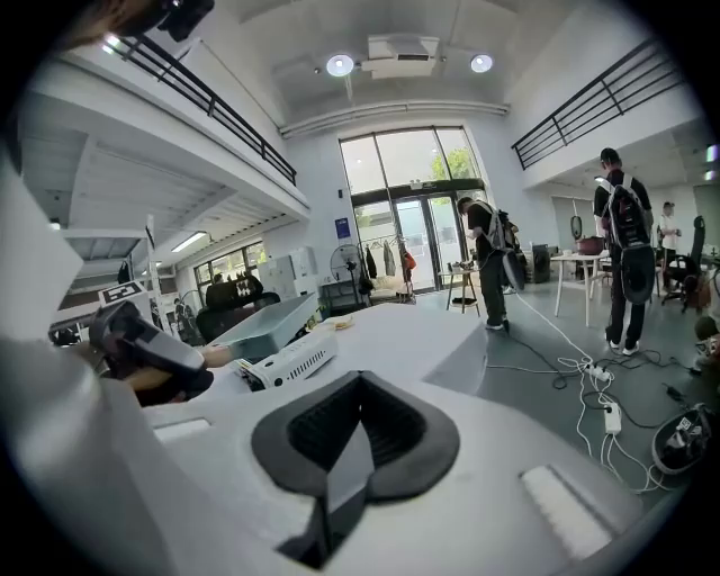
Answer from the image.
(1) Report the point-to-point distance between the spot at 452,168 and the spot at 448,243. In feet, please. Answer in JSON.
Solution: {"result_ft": 6}
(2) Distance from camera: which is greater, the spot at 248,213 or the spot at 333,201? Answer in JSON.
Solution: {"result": "spot at 333,201"}
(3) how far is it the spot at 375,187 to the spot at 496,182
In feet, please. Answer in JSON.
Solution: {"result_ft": 10}
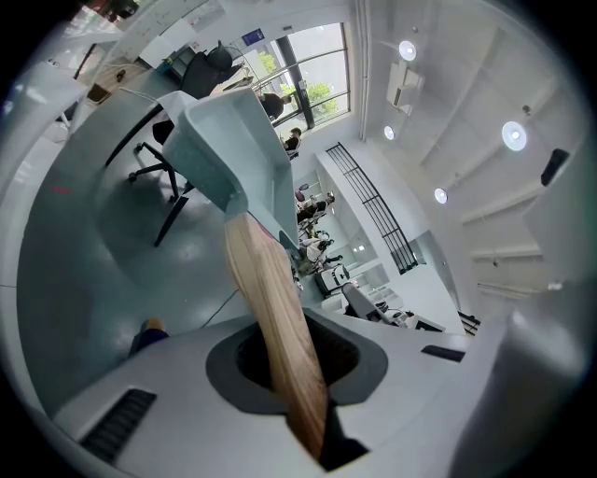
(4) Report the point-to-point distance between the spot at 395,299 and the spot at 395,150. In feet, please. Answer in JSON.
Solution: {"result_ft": 18}
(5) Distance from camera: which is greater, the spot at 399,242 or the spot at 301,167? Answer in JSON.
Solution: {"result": "spot at 301,167"}
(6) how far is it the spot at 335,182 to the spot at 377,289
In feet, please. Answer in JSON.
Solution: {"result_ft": 14}
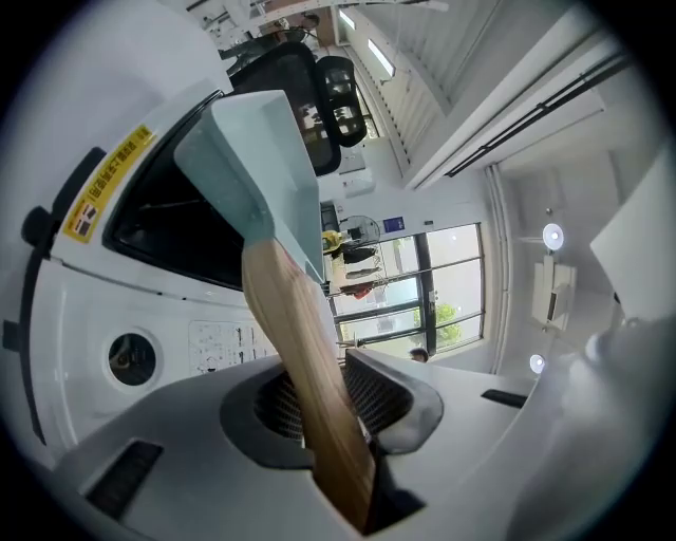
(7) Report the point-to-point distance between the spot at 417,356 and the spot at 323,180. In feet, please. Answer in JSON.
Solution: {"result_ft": 11}
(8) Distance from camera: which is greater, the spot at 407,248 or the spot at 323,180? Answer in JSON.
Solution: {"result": "spot at 407,248"}
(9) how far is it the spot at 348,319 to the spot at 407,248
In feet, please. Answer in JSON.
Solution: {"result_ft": 7}
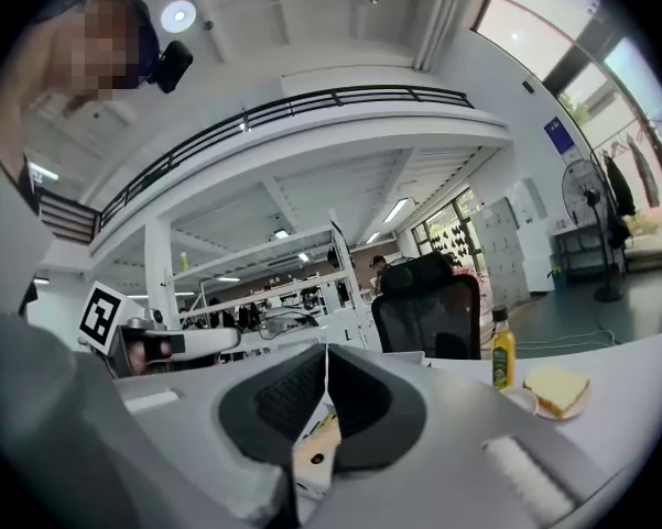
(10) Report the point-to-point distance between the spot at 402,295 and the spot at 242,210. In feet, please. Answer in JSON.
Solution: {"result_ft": 9}
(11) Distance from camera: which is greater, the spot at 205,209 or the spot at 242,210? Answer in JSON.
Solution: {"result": "spot at 242,210"}
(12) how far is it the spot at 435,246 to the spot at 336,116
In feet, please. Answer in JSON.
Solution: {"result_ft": 16}
